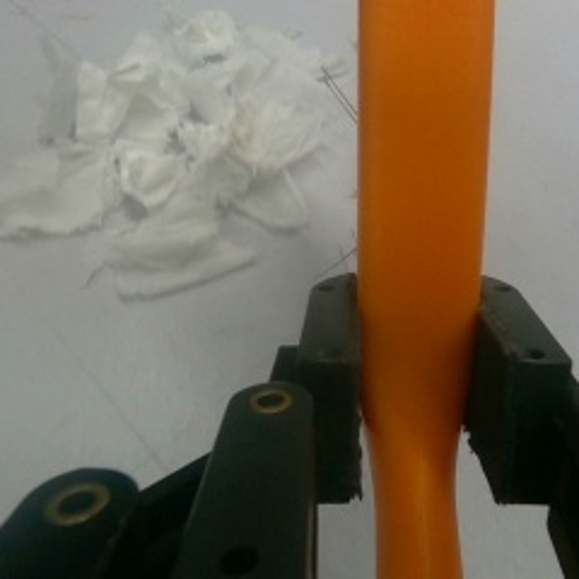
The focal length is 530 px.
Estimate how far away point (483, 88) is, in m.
0.084
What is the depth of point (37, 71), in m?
0.275
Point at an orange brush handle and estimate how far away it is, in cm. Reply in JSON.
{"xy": [425, 39], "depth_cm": 8.0}
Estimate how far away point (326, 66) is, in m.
0.277
